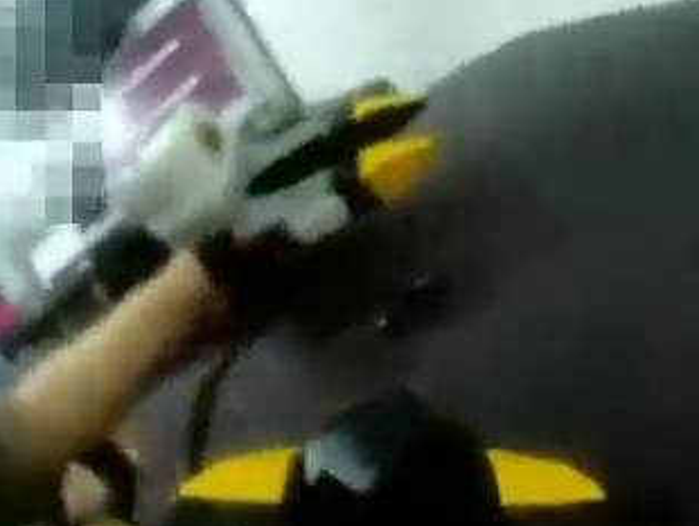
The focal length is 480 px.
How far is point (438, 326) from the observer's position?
195mm

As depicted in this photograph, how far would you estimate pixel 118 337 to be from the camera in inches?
12.32

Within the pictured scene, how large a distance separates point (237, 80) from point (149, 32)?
219 mm

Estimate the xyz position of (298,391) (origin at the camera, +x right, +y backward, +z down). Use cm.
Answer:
(-2.4, -21.3, 5.9)

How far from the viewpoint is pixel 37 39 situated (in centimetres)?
70.4

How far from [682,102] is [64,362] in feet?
1.493

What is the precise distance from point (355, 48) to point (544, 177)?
133.4cm

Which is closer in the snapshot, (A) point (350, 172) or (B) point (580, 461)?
(B) point (580, 461)

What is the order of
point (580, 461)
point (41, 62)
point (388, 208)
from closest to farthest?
point (580, 461)
point (388, 208)
point (41, 62)

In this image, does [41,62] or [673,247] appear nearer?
[673,247]

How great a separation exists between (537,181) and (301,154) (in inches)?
6.25

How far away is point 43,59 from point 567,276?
0.971 meters

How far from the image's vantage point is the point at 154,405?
0.292 m

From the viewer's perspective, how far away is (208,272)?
1.031 ft

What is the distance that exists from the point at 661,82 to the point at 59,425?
0.500 metres

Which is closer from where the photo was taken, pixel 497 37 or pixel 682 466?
pixel 682 466

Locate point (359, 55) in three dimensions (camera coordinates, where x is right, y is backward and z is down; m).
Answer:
(0.024, -1.423, -0.661)

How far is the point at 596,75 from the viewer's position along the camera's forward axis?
1.158ft

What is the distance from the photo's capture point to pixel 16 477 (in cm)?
26.5

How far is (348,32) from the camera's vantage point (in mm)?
1386

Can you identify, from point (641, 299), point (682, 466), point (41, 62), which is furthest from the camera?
point (41, 62)

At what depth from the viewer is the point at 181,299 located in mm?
319

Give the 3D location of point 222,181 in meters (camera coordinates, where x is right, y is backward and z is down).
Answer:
(-0.079, -0.284, -0.049)
